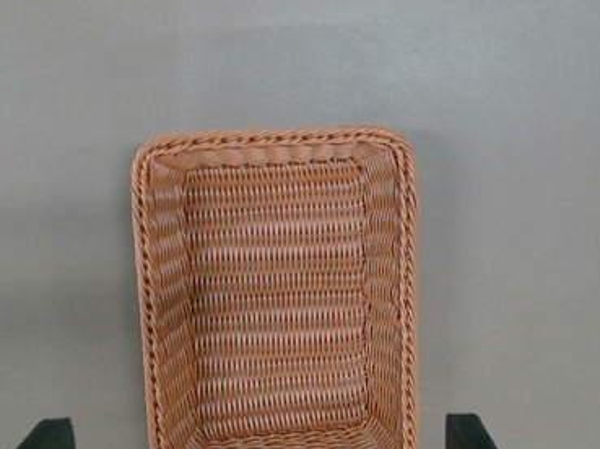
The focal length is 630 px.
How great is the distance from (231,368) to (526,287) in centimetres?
30.2

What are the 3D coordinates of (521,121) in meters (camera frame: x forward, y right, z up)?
(0.595, 0.211, 0.099)

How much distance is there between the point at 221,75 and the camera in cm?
58.0

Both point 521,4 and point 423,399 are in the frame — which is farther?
point 423,399

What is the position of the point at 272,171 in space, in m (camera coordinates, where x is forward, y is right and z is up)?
(0.593, -0.026, 0.050)

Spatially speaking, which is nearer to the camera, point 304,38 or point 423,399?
point 304,38

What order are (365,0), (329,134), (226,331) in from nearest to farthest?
(329,134) → (365,0) → (226,331)

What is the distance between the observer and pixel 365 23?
575 mm

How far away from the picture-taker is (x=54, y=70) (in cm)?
57.5

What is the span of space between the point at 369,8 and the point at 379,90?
2.96 inches

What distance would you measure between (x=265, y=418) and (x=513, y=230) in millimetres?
308

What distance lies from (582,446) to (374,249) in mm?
308

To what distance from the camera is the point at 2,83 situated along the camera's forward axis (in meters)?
0.575

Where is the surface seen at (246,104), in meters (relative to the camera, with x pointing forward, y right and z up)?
(0.586, -0.050, 0.112)

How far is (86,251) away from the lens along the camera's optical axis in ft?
1.982

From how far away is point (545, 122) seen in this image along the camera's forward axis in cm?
59.6

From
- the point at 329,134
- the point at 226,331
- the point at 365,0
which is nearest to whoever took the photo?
the point at 329,134

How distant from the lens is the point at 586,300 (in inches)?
24.70

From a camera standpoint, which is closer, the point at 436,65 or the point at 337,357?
the point at 436,65

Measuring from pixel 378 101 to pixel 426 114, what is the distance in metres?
0.048

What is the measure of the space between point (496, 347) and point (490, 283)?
0.066 meters

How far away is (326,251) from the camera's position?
60.8 cm

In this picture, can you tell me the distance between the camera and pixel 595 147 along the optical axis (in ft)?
1.972
